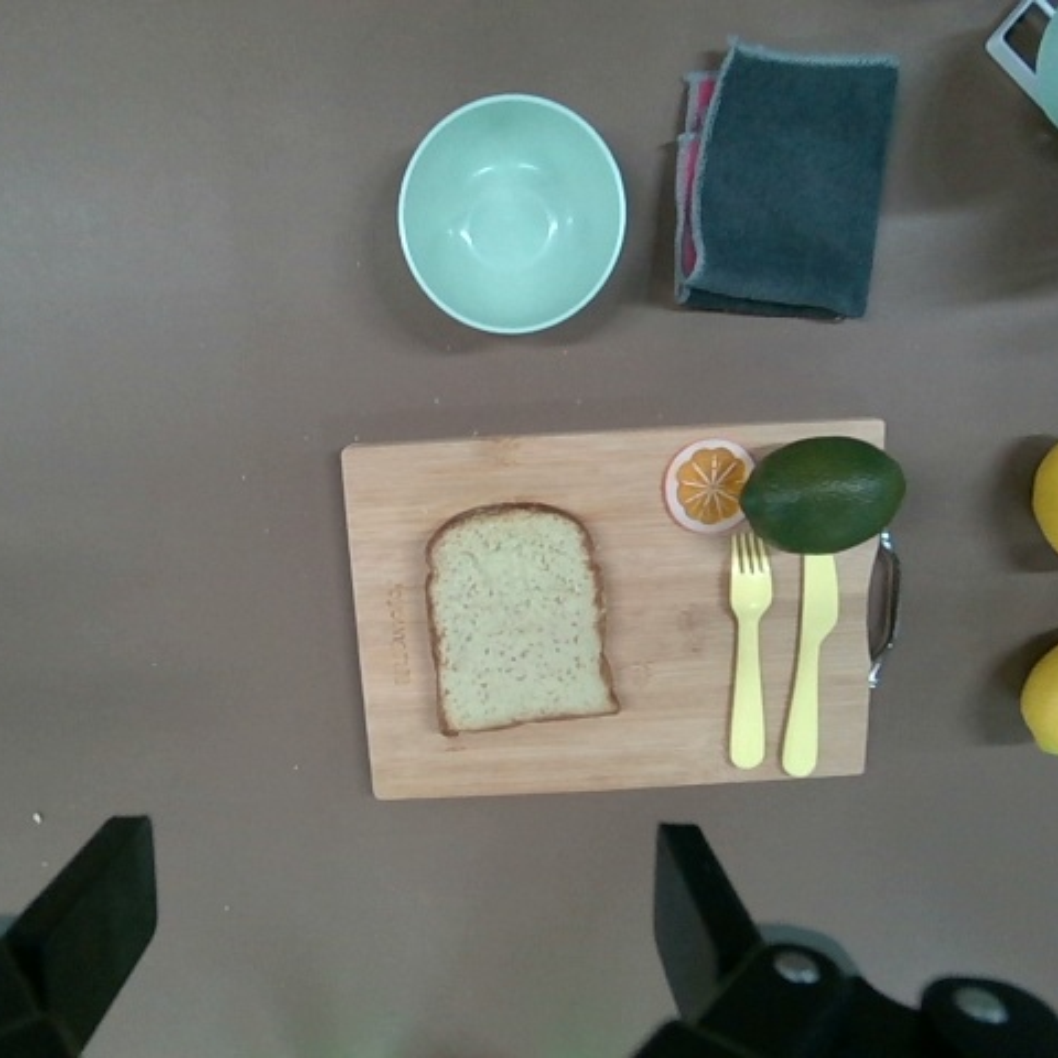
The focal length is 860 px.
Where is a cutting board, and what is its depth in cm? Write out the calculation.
Position in the image: (671, 633)
Edges: (611, 432), (631, 789)
Size in pixels = √((631 − 611)² + (789 − 432)²) = 358 px
Physical size ≈ 23.9 cm
Distance = focal length × physical size / size in pixels = 860 × 23.9 / 358 = 57.4 cm
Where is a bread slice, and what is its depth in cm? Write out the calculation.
Position in the image: (514, 594)
Edges: (501, 506), (530, 722)
Size in pixels = √((530 − 501)² + (722 − 506)²) = 218 px
Physical size ≈ 14.4 cm
Distance = focal length × physical size / size in pixels = 860 × 14.4 / 218 = 56.8 cm
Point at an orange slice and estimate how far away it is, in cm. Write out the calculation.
Position in the image: (706, 479)
Edges: (698, 529), (714, 438)
Size in pixels = √((714 − 698)² + (529 − 438)²) = 92 px
Physical size ≈ 5.6 cm
Distance = focal length × physical size / size in pixels = 860 × 5.6 / 92 = 52.3 cm
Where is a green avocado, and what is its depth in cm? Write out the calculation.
Position in the image: (823, 494)
Edges: (741, 494), (902, 494)
Size in pixels = 902 − 741 = 161 px
Physical size ≈ 8.4 cm
Distance = focal length × physical size / size in pixels = 860 × 8.4 / 161 = 44.9 cm
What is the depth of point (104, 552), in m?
0.550
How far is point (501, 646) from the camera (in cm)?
54.4
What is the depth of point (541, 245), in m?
0.490
